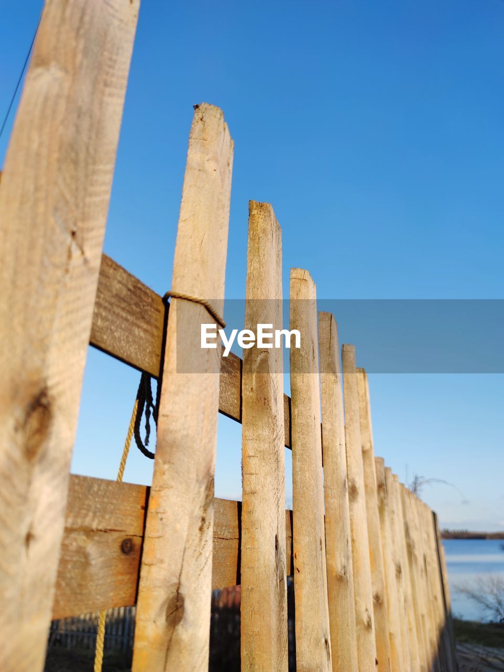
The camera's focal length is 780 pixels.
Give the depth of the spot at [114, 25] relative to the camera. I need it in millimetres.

988 mm

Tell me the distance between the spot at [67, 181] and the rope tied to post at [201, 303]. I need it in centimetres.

32.2 cm

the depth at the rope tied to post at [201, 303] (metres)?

1.156 m

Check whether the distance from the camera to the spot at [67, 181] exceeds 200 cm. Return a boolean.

false

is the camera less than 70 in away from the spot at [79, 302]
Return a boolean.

true

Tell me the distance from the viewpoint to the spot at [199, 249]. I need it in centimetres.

117.6 cm

